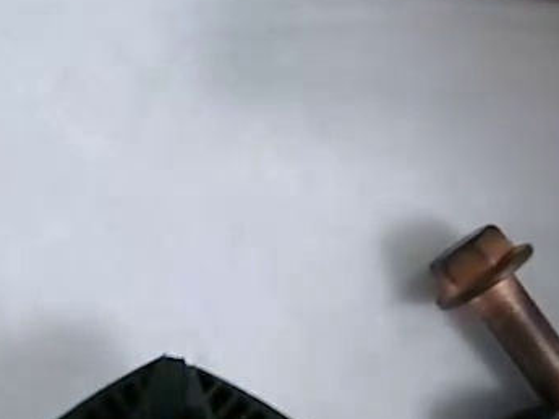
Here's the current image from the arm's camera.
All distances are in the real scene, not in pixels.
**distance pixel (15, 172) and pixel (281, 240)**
5.9 centimeters

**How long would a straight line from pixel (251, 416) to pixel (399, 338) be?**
5.1 centimeters

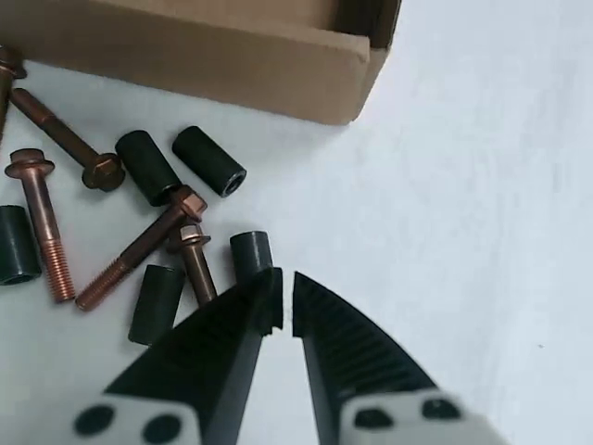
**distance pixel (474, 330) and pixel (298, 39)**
14.7 centimeters

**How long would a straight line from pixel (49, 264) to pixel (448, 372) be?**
18.6 centimeters

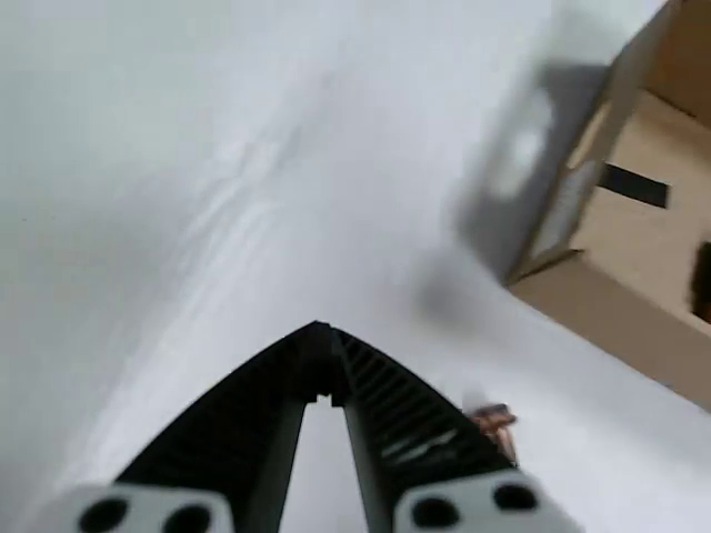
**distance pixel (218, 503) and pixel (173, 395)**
17.1 centimeters

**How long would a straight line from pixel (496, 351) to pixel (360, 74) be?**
18.5 centimeters

